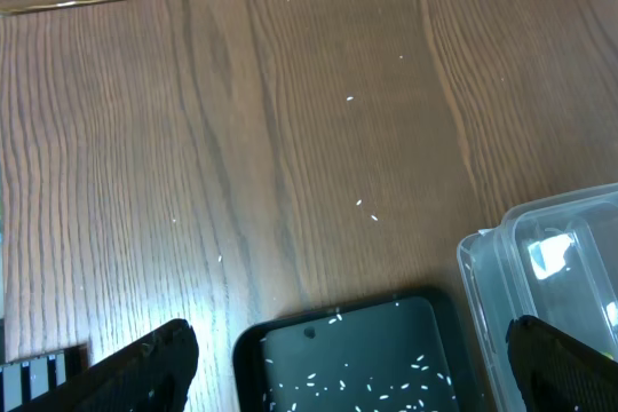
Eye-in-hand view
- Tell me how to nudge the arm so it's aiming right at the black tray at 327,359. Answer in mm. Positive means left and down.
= (19, 193)
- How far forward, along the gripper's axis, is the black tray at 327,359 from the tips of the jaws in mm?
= 164
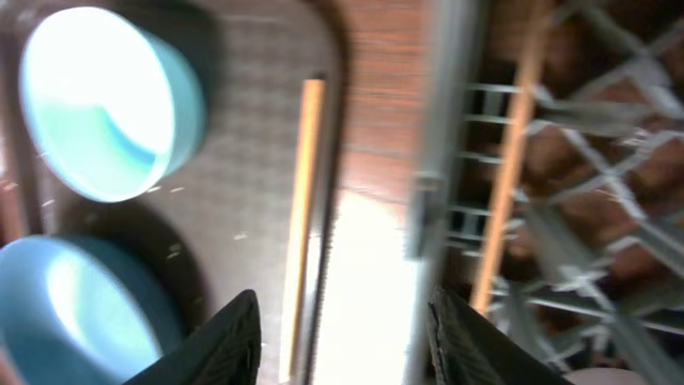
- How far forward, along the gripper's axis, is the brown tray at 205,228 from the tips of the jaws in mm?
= 167
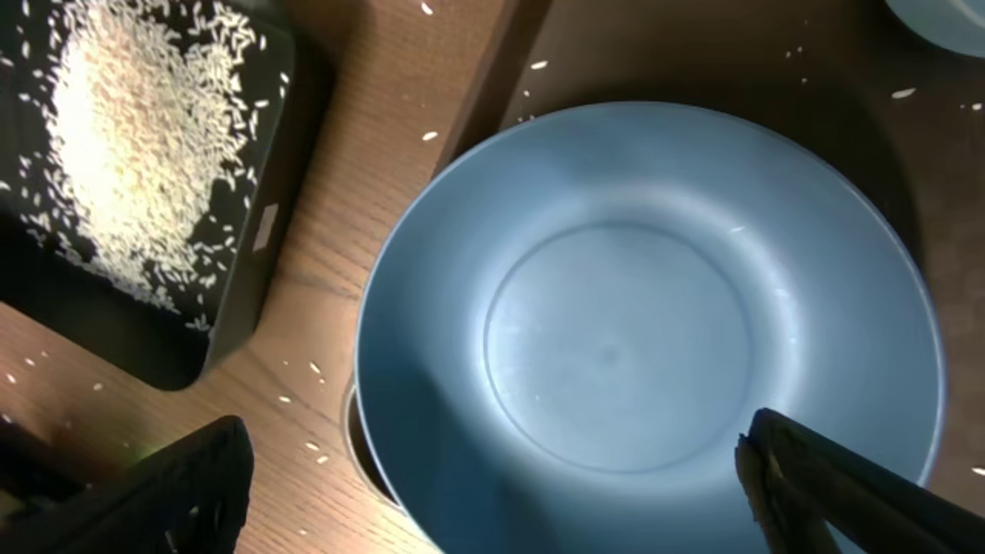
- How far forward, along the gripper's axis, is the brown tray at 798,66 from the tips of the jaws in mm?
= 135
